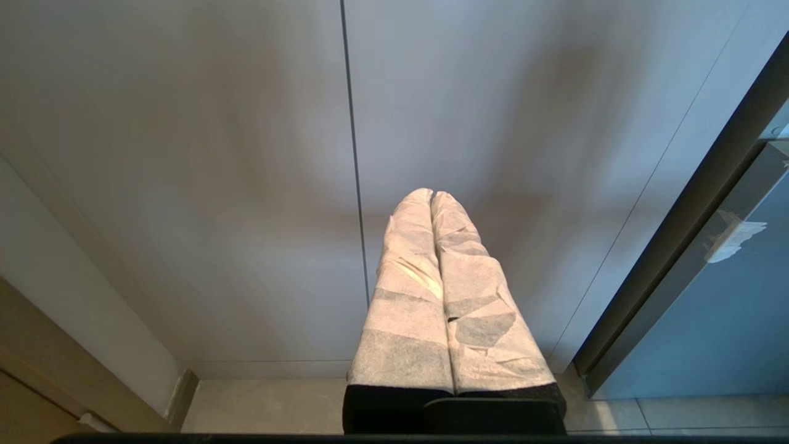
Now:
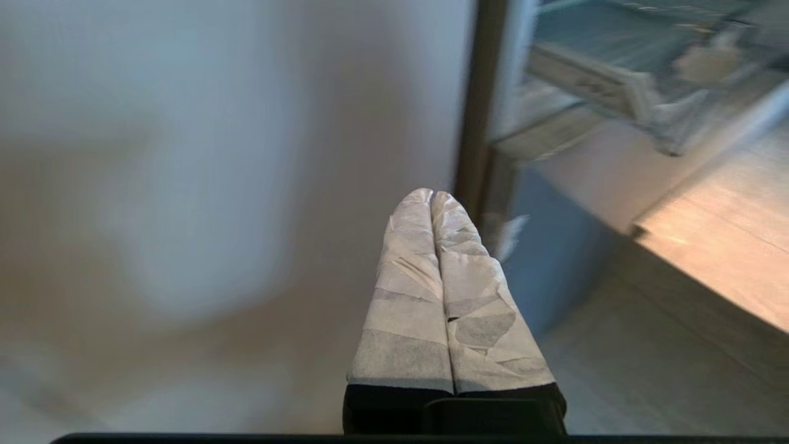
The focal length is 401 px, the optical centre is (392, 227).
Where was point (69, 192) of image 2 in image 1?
[316, 68]
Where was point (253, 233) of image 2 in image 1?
[410, 128]
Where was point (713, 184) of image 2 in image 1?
out of view
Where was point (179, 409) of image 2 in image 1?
[315, 270]
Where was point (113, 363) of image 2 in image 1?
[291, 211]
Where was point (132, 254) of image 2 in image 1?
[333, 124]
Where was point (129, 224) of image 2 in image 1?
[340, 100]
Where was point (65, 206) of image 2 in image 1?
[310, 77]
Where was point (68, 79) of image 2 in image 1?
out of view
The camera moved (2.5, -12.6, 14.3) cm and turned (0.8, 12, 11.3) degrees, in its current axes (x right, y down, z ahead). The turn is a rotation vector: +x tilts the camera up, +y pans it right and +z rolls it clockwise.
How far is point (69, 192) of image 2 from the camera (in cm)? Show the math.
Same point in image 1: (316, 68)
Lens distortion: small
Corrected for the turn = (316, 68) rotated by (-0.8, -12, -11.3) degrees = (193, 91)
Shift in x = 193 − 69 = 124 px
Pixels from centre = 193 − 392 = -199 px
Depth = (focal length × move right − pixels from centre × move ahead) ÷ shift = (401 × 2.5 − (-199) × 14.3) ÷ 124 = (1002.5 − (-2845.7)) ÷ 124 = 3848.2 ÷ 124 = 31.0 cm
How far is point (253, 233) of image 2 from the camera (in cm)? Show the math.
Same point in image 1: (410, 128)
Lens distortion: small
Corrected for the turn = (410, 128) rotated by (-0.8, -12, -11.3) degrees = (306, 139)
Shift in y = 139 − 233 = -94 px
Pixels from centre = 139 − 227 = -88 px
Depth = (focal length × move down − pixels from centre × move ahead) ÷ shift = (401 × (-12.6) − (-88) × 14.3) ÷ (-94) = (-5052.6 − (-1258.4)) ÷ (-94) = -3794.2 ÷ (-94) = 40.4 cm
